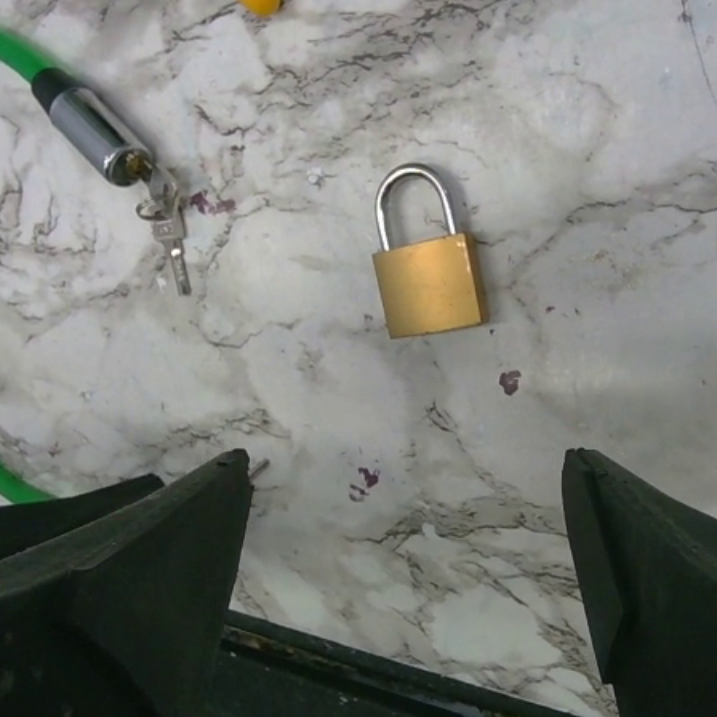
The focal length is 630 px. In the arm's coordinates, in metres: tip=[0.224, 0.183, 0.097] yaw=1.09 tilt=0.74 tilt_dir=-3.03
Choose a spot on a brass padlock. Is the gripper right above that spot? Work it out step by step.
Brass padlock: pixel (431, 279)
Where the gripper would land: (525, 381)
Error right in the image ~ -0.029 m
Error up in the image ~ 0.036 m
Image right, in the arm's axes = (cos(yaw), sin(yaw)) = (cos(1.09), sin(1.09)) = (0.462, 0.887)
Image up, in the arm's axes = (-sin(yaw), cos(yaw)) = (-0.887, 0.462)
Move = error right * image right + error up * image up = -0.029 * (0.462, 0.887) + 0.036 * (-0.887, 0.462) = (-0.045, -0.009) m
Target = tip + move = (0.224, 0.183) + (-0.045, -0.009) = (0.179, 0.174) m
Distance to move = sqrt((-0.045)**2 + (-0.009)**2) = 0.046 m
Lined up (within 0.02 m)? 0.046 >= 0.02, so no
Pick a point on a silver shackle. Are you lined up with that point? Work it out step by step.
Silver shackle: pixel (413, 170)
Where the gripper would land: (525, 381)
Error right in the image ~ -0.037 m
Error up in the image ~ 0.071 m
Image right, in the arm's axes = (cos(yaw), sin(yaw)) = (cos(1.09), sin(1.09)) = (0.462, 0.887)
Image up, in the arm's axes = (-sin(yaw), cos(yaw)) = (-0.887, 0.462)
Move = error right * image right + error up * image up = -0.037 * (0.462, 0.887) + 0.071 * (-0.887, 0.462) = (-0.080, 0.000) m
Target = tip + move = (0.224, 0.183) + (-0.080, 0.000) = (0.144, 0.183) m
Distance to move = sqrt((-0.080)**2 + 0.000**2) = 0.080 m
Lined up (within 0.02 m)? 0.080 >= 0.02, so no
